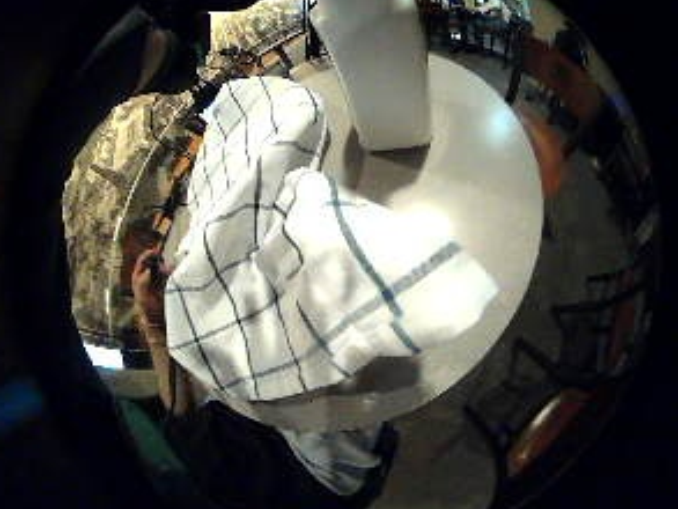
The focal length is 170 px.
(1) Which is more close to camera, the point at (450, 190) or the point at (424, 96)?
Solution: the point at (424, 96)
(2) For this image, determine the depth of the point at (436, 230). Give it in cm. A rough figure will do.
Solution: 12 centimeters
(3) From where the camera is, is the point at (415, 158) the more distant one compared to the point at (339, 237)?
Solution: yes
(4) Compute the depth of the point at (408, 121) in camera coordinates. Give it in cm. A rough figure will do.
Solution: 11 centimeters
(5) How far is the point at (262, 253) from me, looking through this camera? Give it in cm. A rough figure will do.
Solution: 15 centimeters
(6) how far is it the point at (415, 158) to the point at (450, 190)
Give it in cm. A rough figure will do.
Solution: 5 centimeters
